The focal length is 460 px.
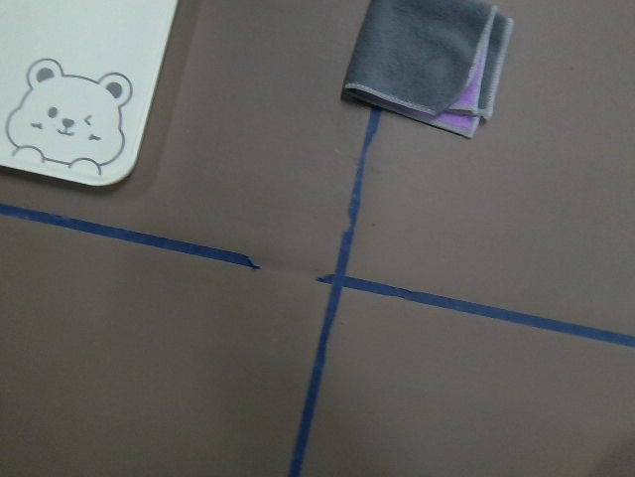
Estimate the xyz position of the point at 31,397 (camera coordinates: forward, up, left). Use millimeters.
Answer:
(411, -145, 259)

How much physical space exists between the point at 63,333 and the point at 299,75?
323 millimetres

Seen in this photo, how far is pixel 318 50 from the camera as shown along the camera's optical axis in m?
0.44

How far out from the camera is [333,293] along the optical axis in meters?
0.42

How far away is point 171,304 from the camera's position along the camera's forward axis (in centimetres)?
41.9

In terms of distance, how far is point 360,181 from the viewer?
0.43 m

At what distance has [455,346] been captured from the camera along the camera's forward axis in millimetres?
418

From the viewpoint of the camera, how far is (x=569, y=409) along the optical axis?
0.41 meters

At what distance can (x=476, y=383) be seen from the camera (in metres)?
0.42

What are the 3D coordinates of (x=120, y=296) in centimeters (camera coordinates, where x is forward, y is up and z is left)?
(42.0, -5.4, 18.1)

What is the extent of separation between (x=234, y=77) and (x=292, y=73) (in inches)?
2.16

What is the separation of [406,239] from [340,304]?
0.279 feet

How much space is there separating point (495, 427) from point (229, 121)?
0.37 metres

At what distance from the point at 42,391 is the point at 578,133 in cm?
55.0

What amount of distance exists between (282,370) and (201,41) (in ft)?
1.05

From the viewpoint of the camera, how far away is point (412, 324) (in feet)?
1.38

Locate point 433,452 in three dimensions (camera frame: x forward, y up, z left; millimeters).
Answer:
(411, -193, -102)

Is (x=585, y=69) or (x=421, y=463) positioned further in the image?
(x=585, y=69)

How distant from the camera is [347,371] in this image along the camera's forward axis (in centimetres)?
41.6
